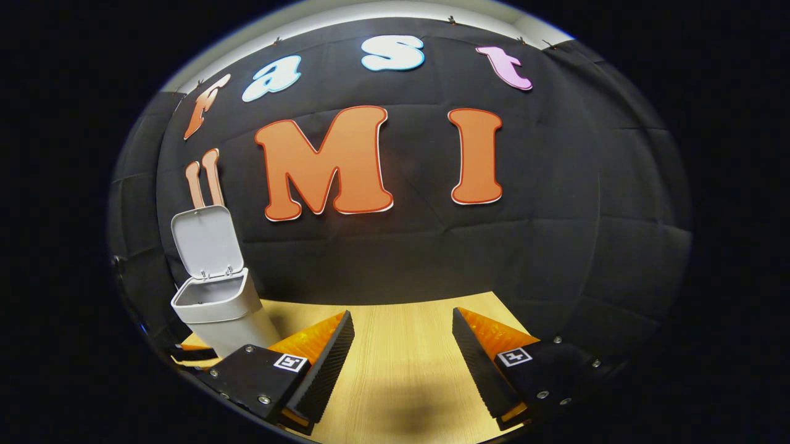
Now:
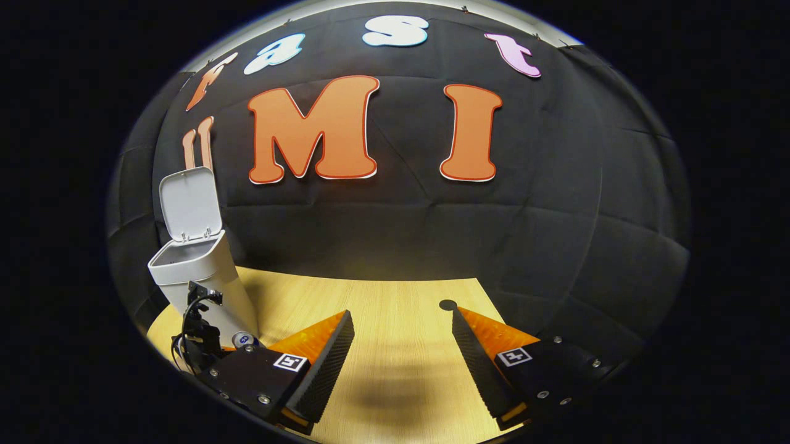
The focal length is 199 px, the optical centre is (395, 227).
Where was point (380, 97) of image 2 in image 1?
[389, 128]
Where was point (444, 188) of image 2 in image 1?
[456, 213]
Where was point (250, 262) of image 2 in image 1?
[271, 294]
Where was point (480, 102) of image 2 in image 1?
[482, 124]
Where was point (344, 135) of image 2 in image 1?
[358, 170]
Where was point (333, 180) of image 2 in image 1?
[352, 214]
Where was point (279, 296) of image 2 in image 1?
[306, 326]
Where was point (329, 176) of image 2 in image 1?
[348, 211]
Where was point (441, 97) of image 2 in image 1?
[446, 123]
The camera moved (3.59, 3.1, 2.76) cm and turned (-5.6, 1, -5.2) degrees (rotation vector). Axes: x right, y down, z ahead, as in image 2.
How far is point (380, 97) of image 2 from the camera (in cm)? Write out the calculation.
Match in image 1: (389, 128)
Lens distortion: too large to triangulate
Depth by eye: about 36.3 cm
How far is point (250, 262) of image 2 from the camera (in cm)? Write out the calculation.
Match in image 1: (271, 294)
Lens distortion: too large to triangulate
Depth by eye: about 55.7 cm
